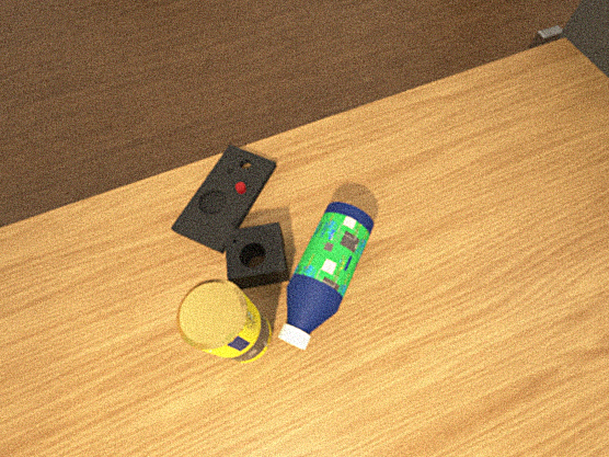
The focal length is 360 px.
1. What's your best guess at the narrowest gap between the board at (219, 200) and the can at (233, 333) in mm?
76 millimeters
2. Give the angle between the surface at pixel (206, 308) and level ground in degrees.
0 deg
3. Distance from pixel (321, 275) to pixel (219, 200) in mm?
186 millimeters
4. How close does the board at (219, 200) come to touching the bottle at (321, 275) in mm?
96 millimeters
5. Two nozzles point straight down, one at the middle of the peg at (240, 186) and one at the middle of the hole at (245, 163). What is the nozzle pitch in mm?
40 millimeters
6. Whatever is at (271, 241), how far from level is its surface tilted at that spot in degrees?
0 deg
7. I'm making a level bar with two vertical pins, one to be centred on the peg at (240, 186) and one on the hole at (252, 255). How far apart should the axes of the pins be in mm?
103 millimeters
